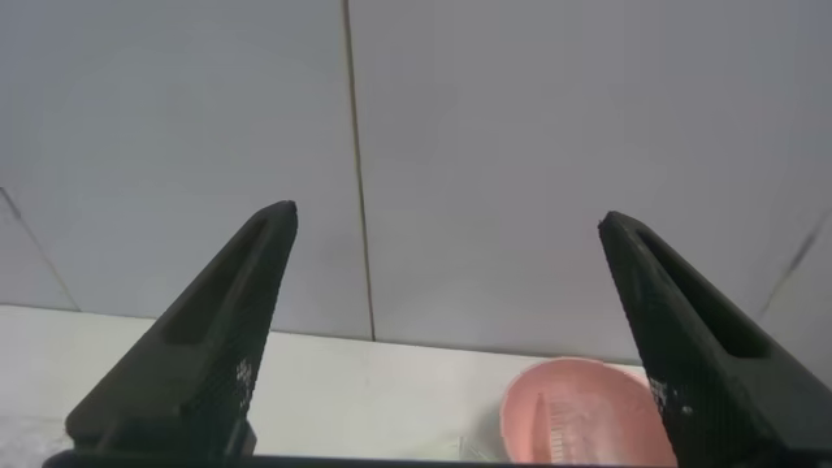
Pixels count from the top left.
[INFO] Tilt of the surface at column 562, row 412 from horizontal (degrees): 37 degrees
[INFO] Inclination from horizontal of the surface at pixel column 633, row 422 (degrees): 65 degrees
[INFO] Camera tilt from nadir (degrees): 55 degrees
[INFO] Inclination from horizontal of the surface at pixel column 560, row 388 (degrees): 63 degrees
